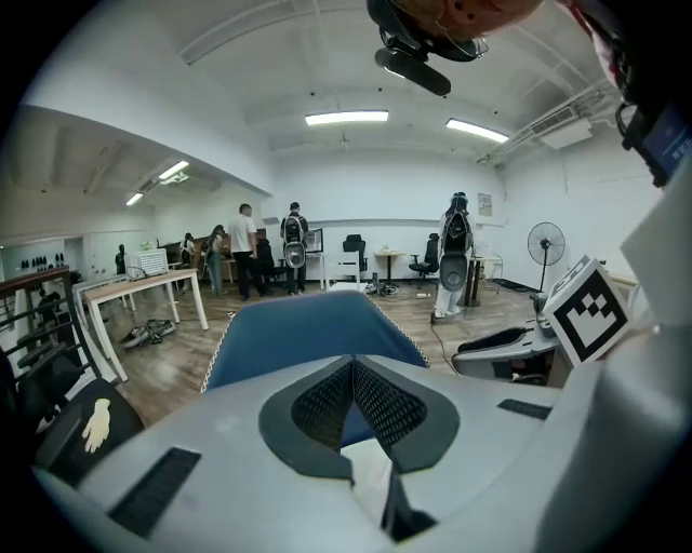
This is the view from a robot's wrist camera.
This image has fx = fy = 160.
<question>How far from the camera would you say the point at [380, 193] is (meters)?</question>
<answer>It's 3.188 meters away.</answer>
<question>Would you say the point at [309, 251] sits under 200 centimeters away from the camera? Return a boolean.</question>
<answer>False</answer>
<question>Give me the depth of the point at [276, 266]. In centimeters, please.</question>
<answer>Its depth is about 354.4 centimeters.</answer>
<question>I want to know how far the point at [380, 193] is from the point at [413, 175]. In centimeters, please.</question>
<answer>Around 85.6 centimeters.</answer>
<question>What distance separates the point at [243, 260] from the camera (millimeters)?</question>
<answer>The camera is 2479 millimeters from the point at [243, 260].</answer>
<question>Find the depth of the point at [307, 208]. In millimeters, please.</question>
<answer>3311 millimeters from the camera.</answer>
